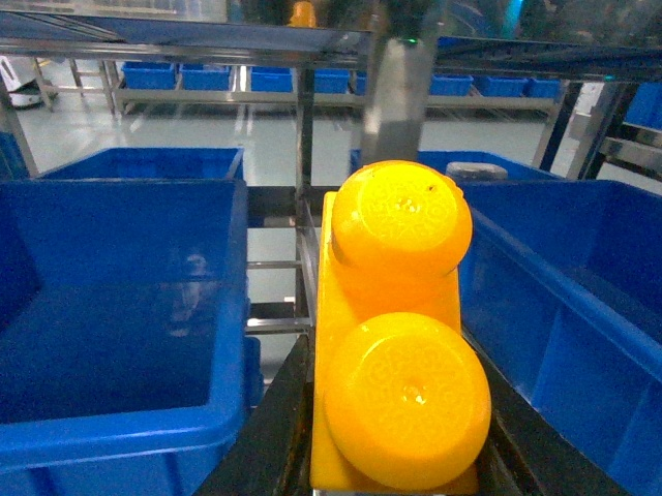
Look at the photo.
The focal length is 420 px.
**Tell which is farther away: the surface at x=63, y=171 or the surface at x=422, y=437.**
The surface at x=63, y=171

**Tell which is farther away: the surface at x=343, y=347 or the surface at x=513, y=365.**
The surface at x=513, y=365

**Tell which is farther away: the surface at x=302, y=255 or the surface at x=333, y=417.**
The surface at x=302, y=255

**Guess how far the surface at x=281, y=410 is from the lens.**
6.9 cm

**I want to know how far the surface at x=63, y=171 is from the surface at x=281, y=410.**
89.8 cm

